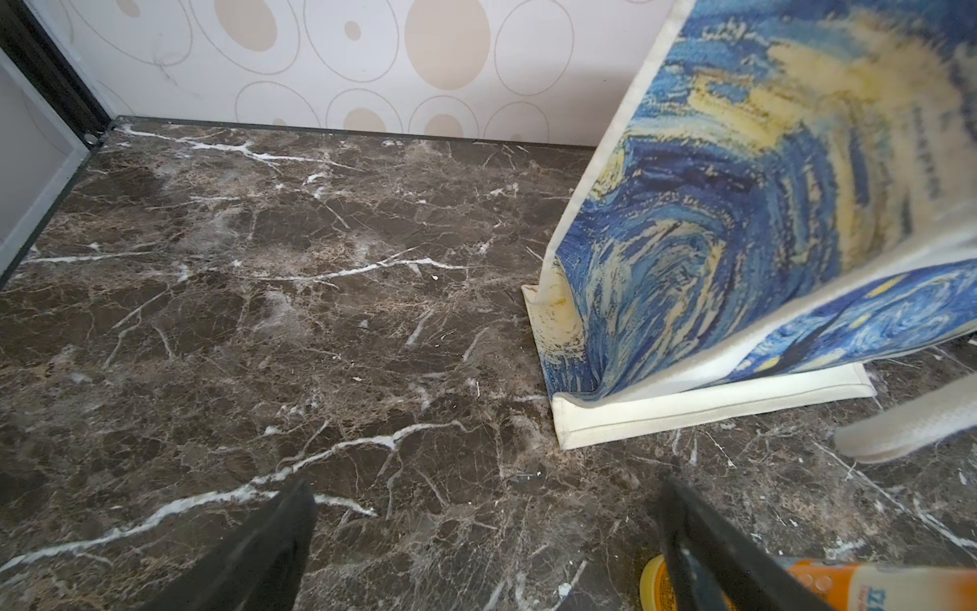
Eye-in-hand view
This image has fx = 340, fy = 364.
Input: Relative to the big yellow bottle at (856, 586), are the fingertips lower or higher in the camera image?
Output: Higher.
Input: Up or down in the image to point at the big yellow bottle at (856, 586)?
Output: Down.
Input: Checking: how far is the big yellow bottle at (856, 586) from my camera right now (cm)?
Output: 12.7 cm.
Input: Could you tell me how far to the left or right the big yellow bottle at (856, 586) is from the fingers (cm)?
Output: Right: 13.9 cm.
